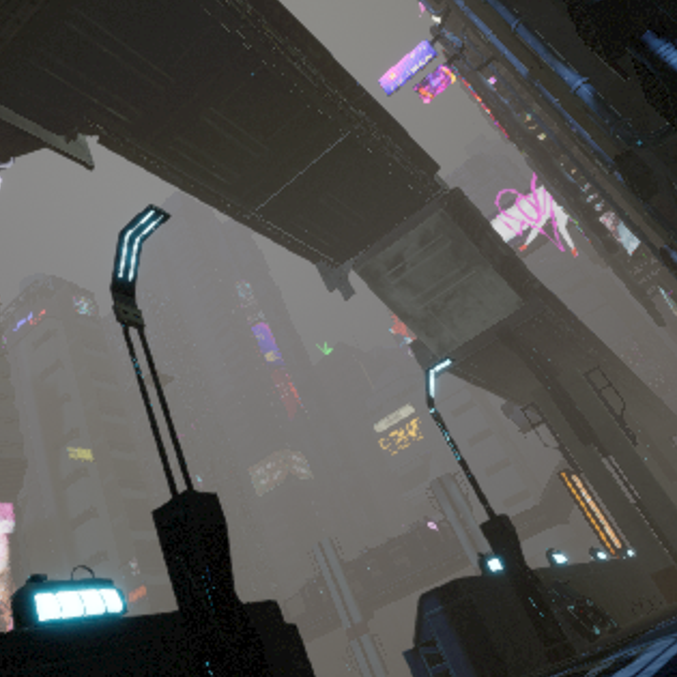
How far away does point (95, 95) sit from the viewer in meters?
15.5

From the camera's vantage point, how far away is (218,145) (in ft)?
61.2

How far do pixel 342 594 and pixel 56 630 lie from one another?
66578 millimetres

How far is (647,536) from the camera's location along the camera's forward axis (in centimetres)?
2967

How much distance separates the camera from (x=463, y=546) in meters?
65.2

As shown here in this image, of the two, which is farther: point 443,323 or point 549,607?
point 443,323

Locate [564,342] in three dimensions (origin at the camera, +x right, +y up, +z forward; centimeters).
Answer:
(1030, 0, 3535)

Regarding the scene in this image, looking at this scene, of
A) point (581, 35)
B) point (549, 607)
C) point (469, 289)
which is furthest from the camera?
point (469, 289)

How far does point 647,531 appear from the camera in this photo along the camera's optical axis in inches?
1169

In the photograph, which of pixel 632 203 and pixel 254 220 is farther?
pixel 254 220

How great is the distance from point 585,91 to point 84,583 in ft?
30.4

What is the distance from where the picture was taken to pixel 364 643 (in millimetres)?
67436

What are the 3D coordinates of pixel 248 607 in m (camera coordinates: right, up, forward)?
(-1.23, -3.42, 9.07)

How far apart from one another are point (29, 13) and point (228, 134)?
6.83 m

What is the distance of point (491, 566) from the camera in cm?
1748

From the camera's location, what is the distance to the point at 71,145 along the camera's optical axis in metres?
16.4

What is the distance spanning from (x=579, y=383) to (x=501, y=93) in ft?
51.9

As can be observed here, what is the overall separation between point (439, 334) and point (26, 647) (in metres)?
25.5

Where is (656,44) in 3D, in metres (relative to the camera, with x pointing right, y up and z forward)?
(3.20, 3.08, 7.62)

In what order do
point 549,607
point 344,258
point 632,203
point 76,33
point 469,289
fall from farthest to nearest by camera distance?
point 469,289
point 344,258
point 632,203
point 549,607
point 76,33

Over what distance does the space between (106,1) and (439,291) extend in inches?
734

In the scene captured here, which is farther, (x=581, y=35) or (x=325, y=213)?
(x=325, y=213)

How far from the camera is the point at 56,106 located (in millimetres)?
15202
